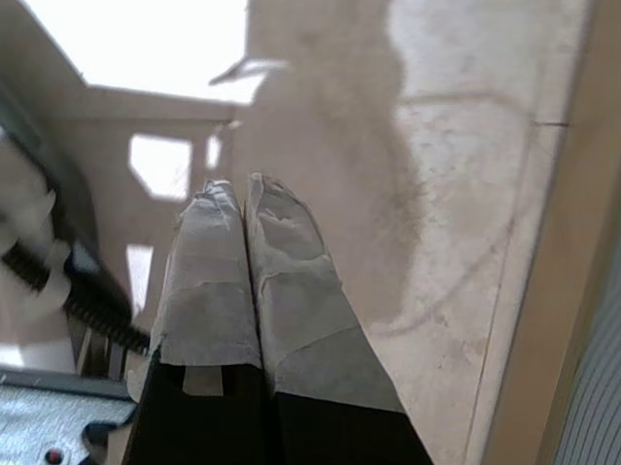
Estimate the true distance between pixel column 188, row 82 and pixel column 4, row 125.
A) 45 centimeters
B) 28 centimeters
C) 17 centimeters
Answer:
B) 28 centimeters
How far from the camera would you say pixel column 144, row 17 is?
A) 41 centimeters
B) 164 centimeters
C) 103 centimeters
D) 65 centimeters
Answer:
D) 65 centimeters
Please tell me the depth of pixel column 192, row 57 as seen from the camera.
A) 191 centimeters
B) 40 centimeters
C) 67 centimeters
D) 113 centimeters
Answer:
C) 67 centimeters
Does the camera see pixel column 4, row 125 from a shorter distance than pixel column 182, row 158?
A) No
B) Yes
Answer:
B) Yes
